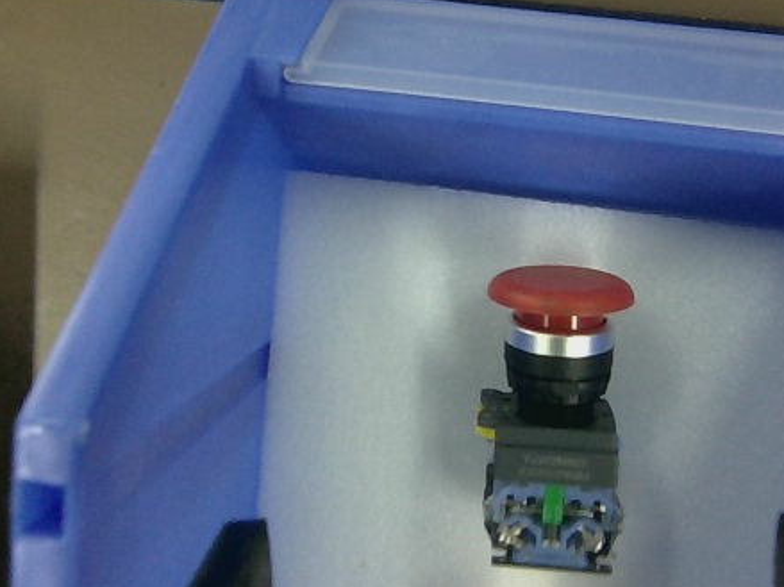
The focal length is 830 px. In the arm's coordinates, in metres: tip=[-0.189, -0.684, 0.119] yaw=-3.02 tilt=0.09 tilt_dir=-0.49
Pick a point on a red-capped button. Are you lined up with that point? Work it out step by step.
Red-capped button: at (558, 298)
Spot straight below the gripper: (521, 451)
Gap right in the picture ≈ 0.010 m
Gap up in the picture ≈ 0.041 m
Picture right, in the arm's axes = (cos(yaw), sin(yaw)) = (cos(-3.02), sin(-3.02)) = (-0.993, -0.121)
Picture up, in the arm's axes = (-sin(yaw), cos(yaw)) = (0.121, -0.993)
Move = gap right × picture right + gap up × picture up = 0.010 × (-0.993, -0.121) + 0.041 × (0.121, -0.993) = (-0.005, -0.042) m
New position = tip + move = (-0.189, -0.684) + (-0.005, -0.042) = (-0.194, -0.726) m
Distance to move = √((-0.005)² + (-0.042)²) = 0.042 m
Lined up (within 0.02 m)? 0.042 ≥ 0.02, so no
